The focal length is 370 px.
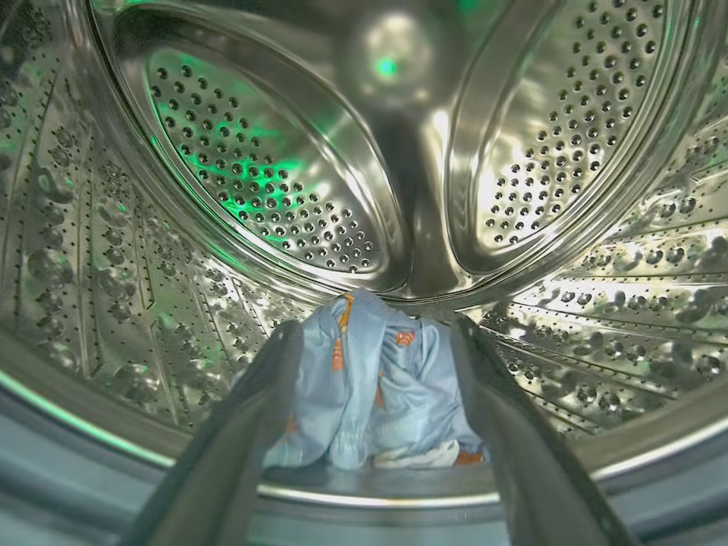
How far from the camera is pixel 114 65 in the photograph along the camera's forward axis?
0.931 ft

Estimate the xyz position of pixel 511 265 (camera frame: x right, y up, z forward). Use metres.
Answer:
(0.154, 0.007, 0.380)

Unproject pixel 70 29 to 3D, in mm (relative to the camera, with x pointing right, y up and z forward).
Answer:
(-206, 170, 255)

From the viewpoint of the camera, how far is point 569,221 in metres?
0.345

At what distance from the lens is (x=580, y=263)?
33.4cm

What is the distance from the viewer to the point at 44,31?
0.793 ft

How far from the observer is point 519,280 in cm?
37.4

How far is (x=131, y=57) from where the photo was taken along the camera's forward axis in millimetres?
283

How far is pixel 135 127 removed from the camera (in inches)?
12.11

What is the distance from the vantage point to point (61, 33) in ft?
0.828

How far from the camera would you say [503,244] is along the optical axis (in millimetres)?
371

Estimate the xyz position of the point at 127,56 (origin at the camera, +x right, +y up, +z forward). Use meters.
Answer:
(-0.180, 0.165, 0.283)
